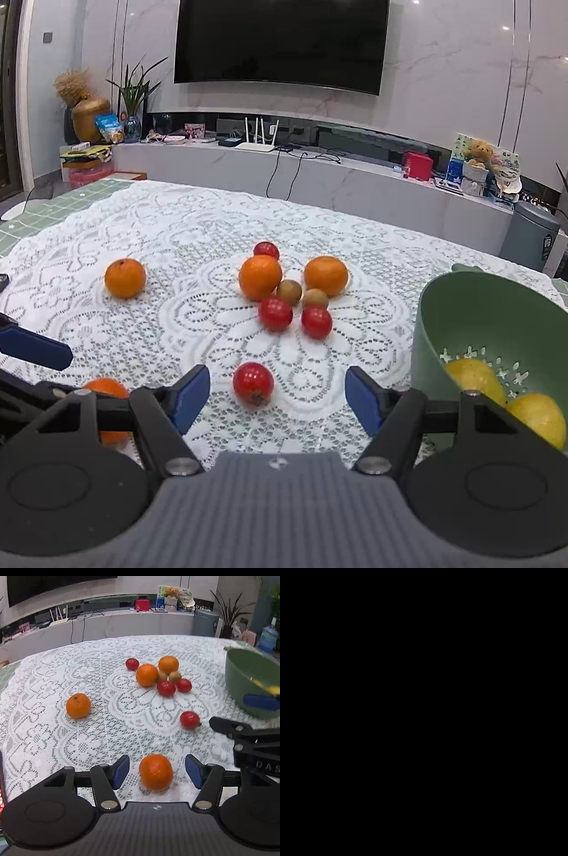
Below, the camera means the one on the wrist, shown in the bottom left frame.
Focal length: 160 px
### What's the grasp width for the orange at <155, 772>? Reply in plain English.
Something like 3.7 cm.

### How far into the scene is the orange at <155, 772>, counting from the camera? Reply in plain English.
It's about 16.7 cm away.

